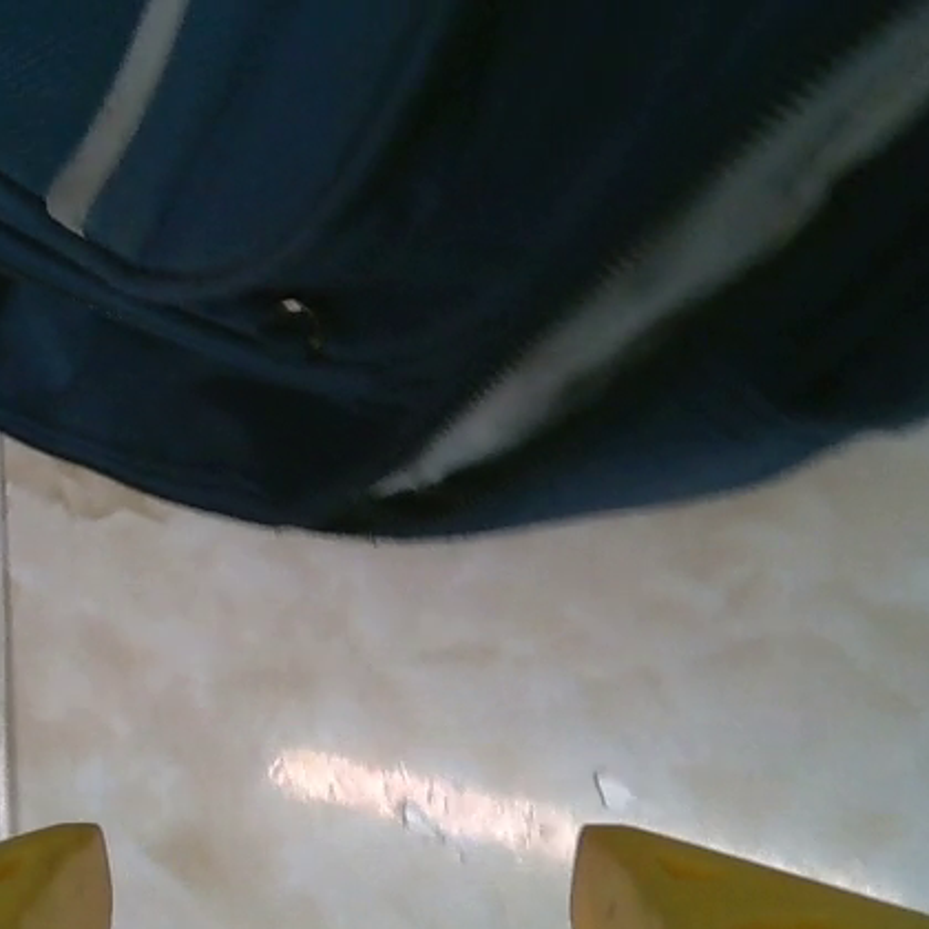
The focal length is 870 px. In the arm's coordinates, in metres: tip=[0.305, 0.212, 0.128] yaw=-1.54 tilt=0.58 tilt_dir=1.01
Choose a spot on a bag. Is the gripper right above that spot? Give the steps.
Bag: pixel (359, 266)
Where the gripper would land: (585, 631)
Offset right in the image ~ -0.026 m
Offset up in the image ~ 0.073 m
Image right, in the arm's axes = (cos(yaw), sin(yaw)) = (cos(-1.54), sin(-1.54)) = (0.031, -1.000)
Image up, in the arm's axes = (-sin(yaw), cos(yaw)) = (1.000, 0.031)
Move = offset right * image right + offset up * image up = -0.026 * (0.031, -1.000) + 0.073 * (1.000, 0.031) = (0.072, 0.028) m
Target = tip + move = (0.305, 0.212) + (0.072, 0.028) = (0.377, 0.240) m
Distance to move = sqrt(0.072**2 + 0.028**2) = 0.077 m
Lined up (within 0.02 m)? 0.077 >= 0.02, so no
